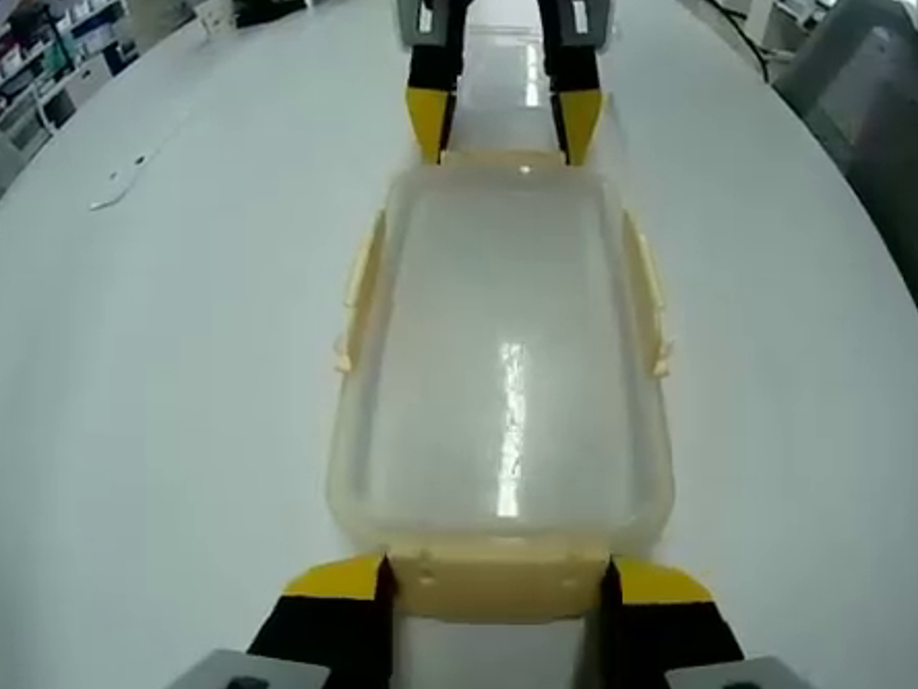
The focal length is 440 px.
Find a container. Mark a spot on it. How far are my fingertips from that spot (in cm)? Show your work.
Where the fingertips would meet: pixel (488, 528), depth ≈ 12.4 cm
Container: pixel (503, 458), depth ≈ 13.2 cm
Ahead = object depth - fingertip depth = 13.2 - 12.4 = 0.8 cm
Right of the fingertips ≈ 0.4 cm
Down from the fingertips ≈ -2.0 cm
Straight-line distance = sqrt(ahead^2 + right^2 + down^2) = sqrt(0.8^2 + 0.4^2 + (-2.0)^2) = 2.2 cm
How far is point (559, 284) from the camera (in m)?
0.165
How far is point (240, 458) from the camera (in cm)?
14.0
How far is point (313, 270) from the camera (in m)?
0.183
